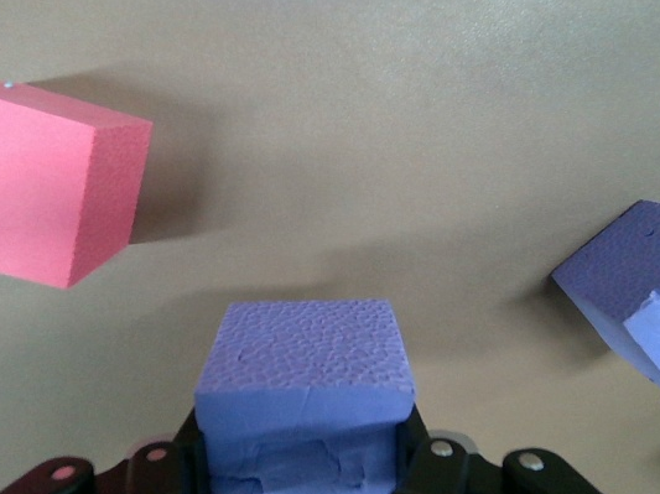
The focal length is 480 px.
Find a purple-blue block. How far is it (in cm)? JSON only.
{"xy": [305, 389], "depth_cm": 12.0}
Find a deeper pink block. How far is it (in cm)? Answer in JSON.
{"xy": [43, 166], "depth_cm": 15.5}
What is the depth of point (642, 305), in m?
0.183
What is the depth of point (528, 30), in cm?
21.0
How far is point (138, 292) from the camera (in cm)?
23.1
